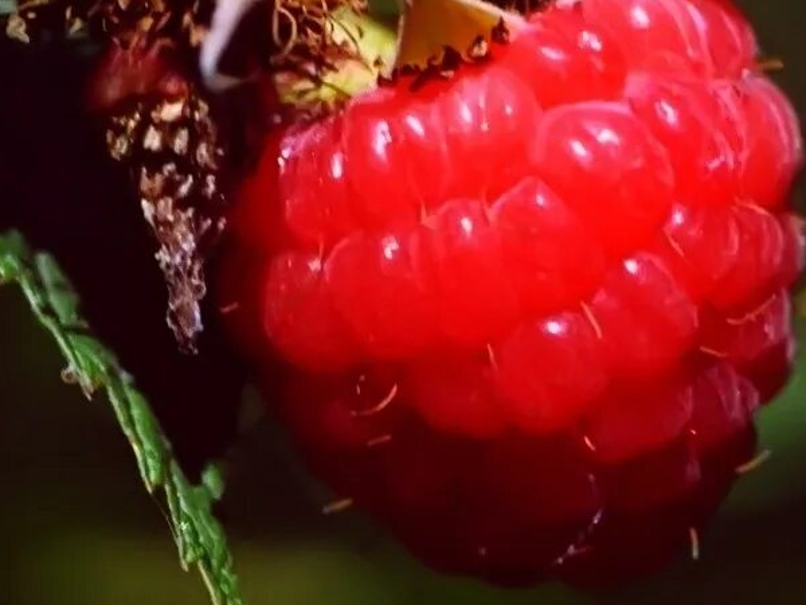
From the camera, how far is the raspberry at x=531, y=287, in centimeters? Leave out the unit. 8.3
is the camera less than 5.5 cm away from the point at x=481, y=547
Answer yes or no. no
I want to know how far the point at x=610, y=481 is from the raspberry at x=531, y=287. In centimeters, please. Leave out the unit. 0.8
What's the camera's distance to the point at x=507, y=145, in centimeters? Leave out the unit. 8.3
